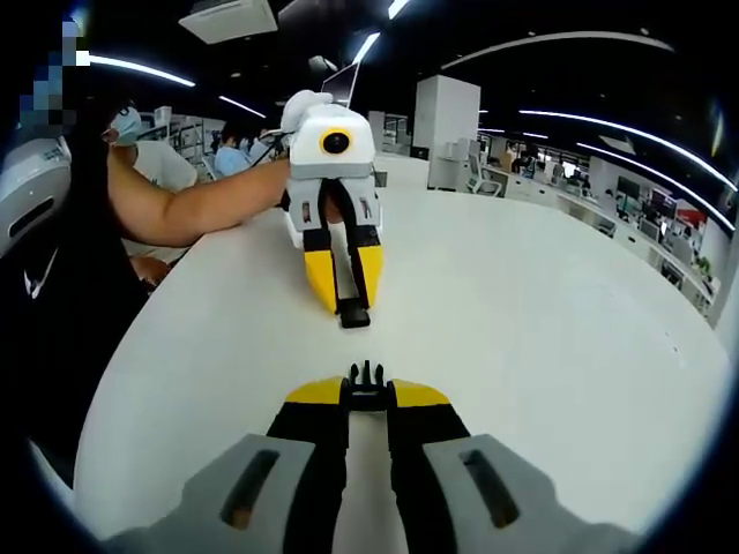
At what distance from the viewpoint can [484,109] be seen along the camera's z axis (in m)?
4.42

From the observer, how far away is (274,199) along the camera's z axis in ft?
1.02

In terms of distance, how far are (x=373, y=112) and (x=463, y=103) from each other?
219.8cm

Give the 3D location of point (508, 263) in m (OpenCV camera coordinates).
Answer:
(0.185, -0.017, 0.286)

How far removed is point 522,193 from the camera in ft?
7.73

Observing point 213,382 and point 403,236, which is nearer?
point 213,382

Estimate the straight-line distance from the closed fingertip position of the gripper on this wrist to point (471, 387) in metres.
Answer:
0.06

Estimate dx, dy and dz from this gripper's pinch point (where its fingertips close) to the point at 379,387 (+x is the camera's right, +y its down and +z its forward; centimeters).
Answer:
(-0.5, 1.0, 0.6)

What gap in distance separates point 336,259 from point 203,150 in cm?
663.7

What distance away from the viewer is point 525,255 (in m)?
0.31

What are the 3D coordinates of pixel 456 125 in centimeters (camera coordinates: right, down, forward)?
(175.0, -300.8, 395.0)

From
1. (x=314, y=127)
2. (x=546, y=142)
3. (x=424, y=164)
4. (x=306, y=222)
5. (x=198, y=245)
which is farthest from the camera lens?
(x=546, y=142)

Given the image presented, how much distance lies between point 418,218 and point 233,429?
0.40 meters

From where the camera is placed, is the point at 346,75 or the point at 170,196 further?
the point at 346,75

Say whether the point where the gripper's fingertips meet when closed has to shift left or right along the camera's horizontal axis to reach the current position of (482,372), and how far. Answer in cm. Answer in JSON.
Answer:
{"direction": "right", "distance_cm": 7.0}

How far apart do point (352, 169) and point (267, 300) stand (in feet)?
0.45

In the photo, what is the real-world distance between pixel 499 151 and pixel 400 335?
20.749 feet

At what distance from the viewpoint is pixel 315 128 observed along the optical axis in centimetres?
15.4

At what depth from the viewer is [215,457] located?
8.0 centimetres

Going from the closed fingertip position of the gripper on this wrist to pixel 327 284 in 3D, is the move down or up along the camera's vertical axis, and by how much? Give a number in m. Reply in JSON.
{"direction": "up", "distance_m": 0.049}

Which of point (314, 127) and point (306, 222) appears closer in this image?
point (314, 127)

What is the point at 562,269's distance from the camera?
0.913 ft

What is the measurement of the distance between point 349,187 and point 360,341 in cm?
13.3

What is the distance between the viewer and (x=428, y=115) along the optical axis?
13.259 ft

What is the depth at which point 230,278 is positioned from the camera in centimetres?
22.4

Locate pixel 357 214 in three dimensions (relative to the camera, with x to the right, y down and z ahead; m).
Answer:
(-0.010, -0.054, 0.208)

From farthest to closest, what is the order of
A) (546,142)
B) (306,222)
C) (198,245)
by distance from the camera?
(546,142), (198,245), (306,222)
